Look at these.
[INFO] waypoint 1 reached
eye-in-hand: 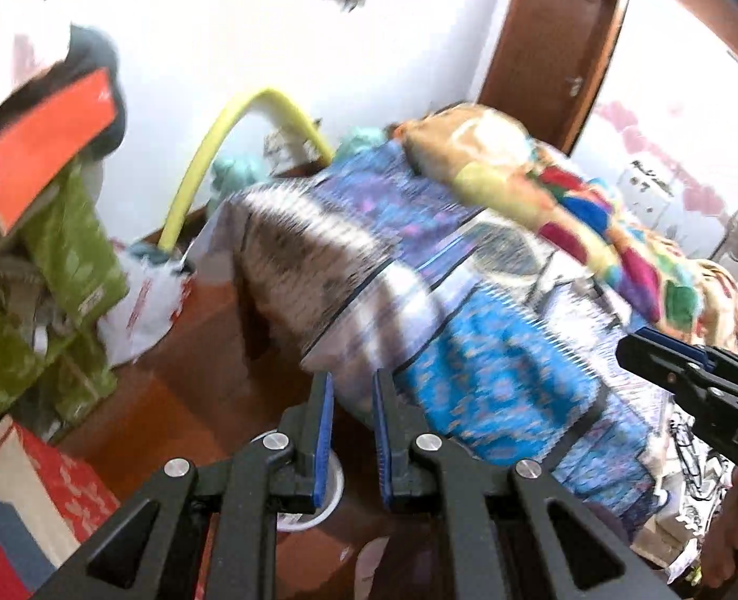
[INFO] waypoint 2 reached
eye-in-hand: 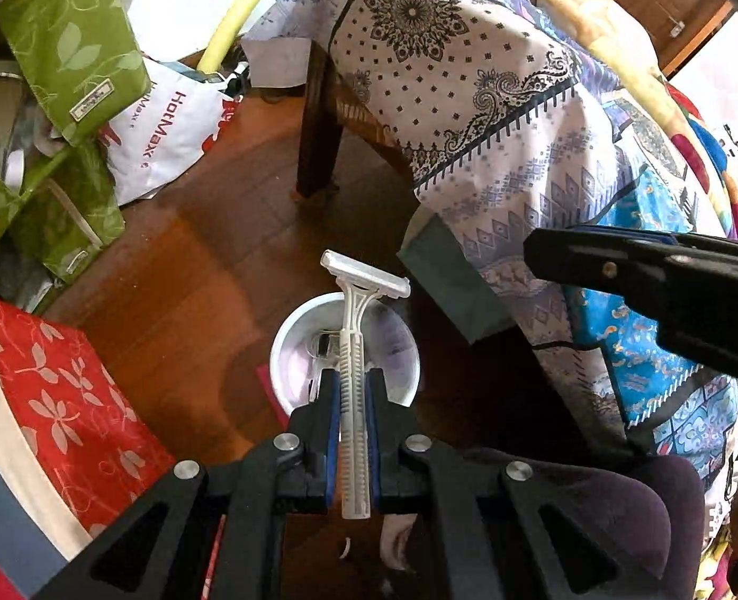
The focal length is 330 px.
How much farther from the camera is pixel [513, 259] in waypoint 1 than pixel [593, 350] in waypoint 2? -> 28.1 centimetres
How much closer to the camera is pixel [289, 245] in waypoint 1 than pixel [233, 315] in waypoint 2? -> 10.9 centimetres
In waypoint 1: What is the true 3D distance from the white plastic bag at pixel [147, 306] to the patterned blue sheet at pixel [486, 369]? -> 78.2 centimetres
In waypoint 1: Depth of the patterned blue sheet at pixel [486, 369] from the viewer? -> 40.1 centimetres
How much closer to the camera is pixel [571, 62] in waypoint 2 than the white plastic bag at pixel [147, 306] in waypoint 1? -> 50.9 centimetres
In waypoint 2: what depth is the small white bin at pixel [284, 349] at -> 38.8 centimetres
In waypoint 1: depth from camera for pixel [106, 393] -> 60.5 centimetres
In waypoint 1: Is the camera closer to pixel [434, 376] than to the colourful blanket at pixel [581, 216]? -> Yes
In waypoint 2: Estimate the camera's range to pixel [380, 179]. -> 70.9 centimetres
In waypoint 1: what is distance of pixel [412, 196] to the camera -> 59.4 centimetres
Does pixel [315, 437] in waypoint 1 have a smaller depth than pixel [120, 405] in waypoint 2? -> Yes
